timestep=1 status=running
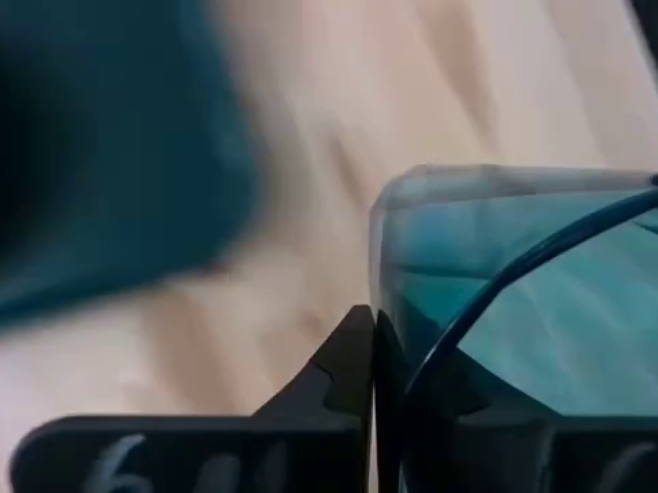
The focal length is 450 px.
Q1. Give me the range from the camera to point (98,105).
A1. 33.1 cm

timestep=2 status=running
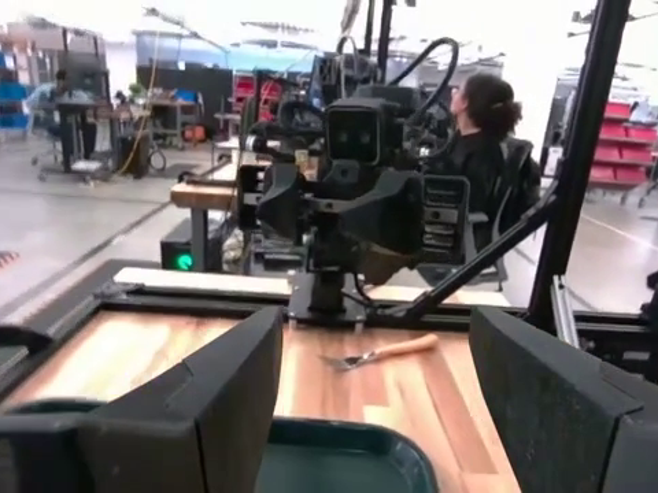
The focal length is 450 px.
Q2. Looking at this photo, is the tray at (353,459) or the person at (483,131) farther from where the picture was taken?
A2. the person

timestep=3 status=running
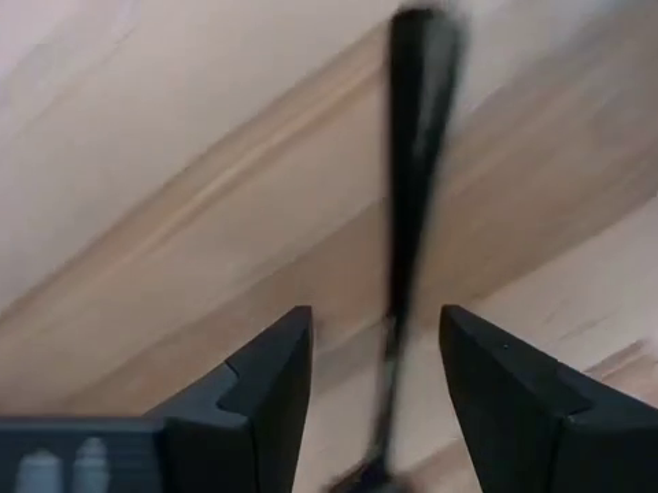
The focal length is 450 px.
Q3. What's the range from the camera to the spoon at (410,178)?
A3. 10.5 cm

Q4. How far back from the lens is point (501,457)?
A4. 7.5 cm

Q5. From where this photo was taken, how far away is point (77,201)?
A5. 10.8 cm

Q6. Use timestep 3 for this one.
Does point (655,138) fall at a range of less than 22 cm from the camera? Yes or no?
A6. yes

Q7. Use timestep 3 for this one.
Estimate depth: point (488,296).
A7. 11.2 cm

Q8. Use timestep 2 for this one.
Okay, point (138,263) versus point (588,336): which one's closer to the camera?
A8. point (588,336)

